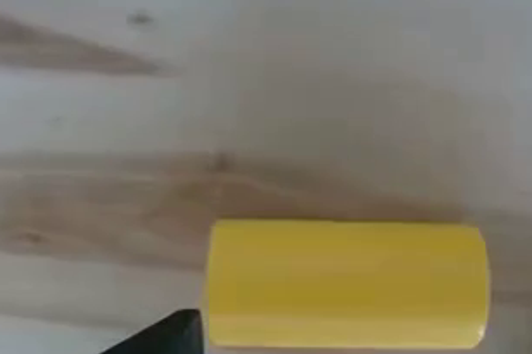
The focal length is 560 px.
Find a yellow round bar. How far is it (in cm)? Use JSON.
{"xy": [346, 285], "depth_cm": 11.8}
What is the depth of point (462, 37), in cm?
12.9
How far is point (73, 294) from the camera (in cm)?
14.5
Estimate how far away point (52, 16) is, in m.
0.12
